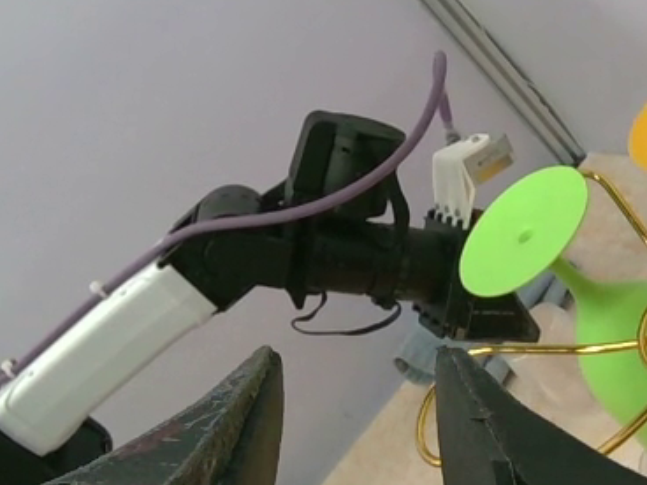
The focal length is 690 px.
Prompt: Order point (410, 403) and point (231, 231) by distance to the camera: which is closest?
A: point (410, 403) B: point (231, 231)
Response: B

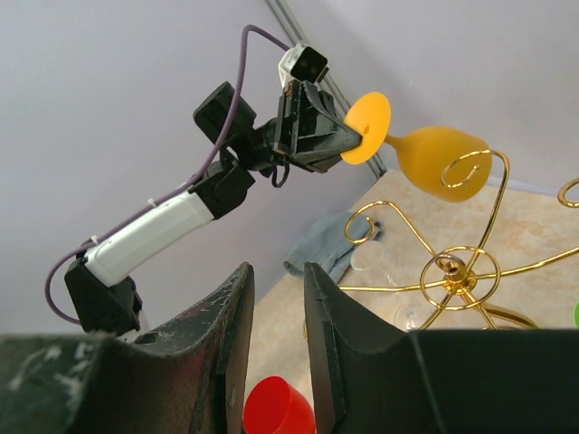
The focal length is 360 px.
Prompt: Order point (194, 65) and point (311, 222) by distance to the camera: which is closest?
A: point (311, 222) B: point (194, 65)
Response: B

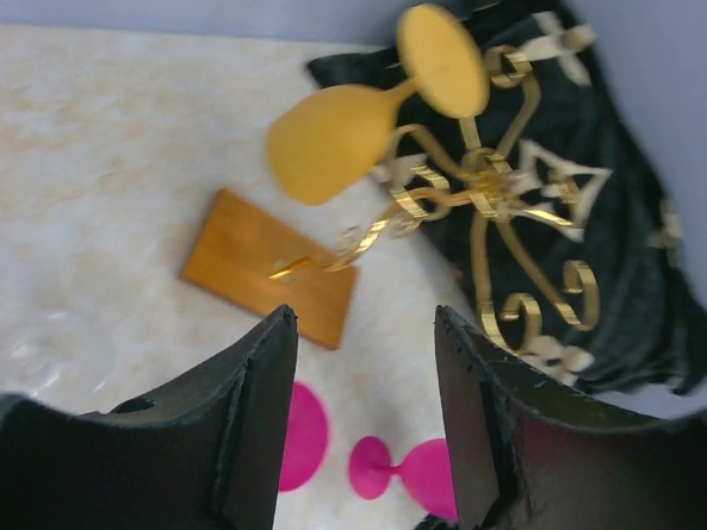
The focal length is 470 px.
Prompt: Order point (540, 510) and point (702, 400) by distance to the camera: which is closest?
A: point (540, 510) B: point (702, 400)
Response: A

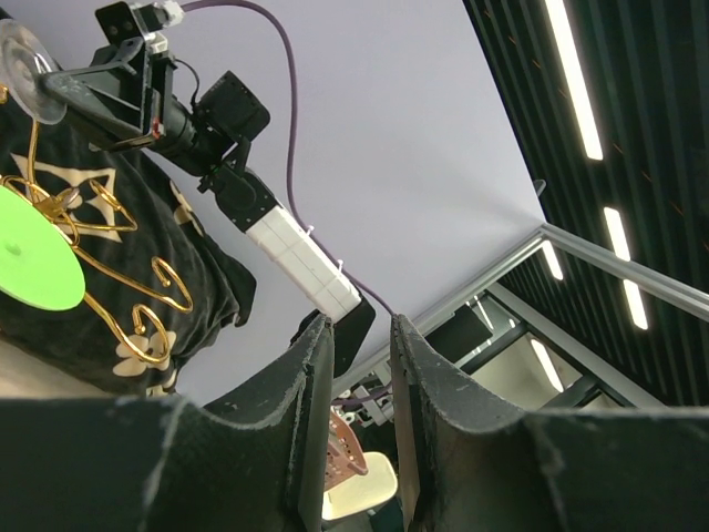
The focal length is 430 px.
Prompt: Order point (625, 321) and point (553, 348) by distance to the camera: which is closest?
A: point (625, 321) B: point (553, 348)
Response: A

